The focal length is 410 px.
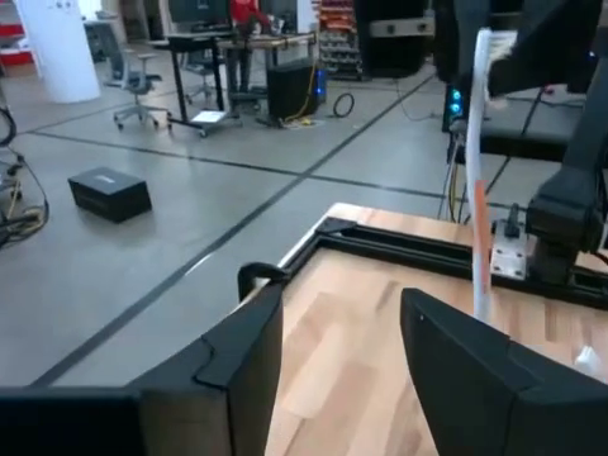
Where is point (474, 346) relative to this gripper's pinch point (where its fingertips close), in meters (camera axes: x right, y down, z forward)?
(0.019, 0.001, -0.038)

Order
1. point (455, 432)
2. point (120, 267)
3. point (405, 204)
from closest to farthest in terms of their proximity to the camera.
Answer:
point (455, 432) → point (120, 267) → point (405, 204)

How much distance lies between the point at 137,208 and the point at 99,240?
0.358 meters

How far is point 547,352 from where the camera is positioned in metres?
0.498

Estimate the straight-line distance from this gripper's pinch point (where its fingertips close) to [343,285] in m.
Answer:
0.530

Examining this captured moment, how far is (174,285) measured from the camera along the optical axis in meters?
2.061

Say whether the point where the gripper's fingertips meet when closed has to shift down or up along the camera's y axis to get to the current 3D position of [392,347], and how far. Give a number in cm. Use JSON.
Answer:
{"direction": "down", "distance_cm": 13.1}

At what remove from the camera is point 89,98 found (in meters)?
5.295

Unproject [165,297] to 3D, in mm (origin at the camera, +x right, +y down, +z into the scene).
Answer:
(-671, 334, 1981)

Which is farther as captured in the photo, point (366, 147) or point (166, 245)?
point (366, 147)

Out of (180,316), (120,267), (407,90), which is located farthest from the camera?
(407,90)

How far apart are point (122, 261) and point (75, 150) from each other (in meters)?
2.318

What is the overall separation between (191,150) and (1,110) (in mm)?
1728

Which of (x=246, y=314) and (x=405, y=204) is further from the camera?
(x=405, y=204)

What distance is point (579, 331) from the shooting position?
0.525 metres

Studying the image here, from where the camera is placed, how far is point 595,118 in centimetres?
50.6

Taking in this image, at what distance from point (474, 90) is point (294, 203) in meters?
2.661

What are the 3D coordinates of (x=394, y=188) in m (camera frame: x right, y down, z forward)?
(0.657, -0.289, 2.982)

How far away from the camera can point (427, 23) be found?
0.796ft

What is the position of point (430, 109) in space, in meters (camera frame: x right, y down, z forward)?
(1.483, -1.393, 4.823)

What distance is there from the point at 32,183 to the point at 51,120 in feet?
6.710

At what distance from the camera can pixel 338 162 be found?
135.90 inches

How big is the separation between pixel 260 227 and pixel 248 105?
279.2cm

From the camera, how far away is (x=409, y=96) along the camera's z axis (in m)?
5.230

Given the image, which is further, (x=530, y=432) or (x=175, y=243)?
(x=175, y=243)

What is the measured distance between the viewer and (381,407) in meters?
0.440

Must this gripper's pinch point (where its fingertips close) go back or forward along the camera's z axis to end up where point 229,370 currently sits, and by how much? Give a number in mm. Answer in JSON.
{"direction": "back", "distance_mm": 46}
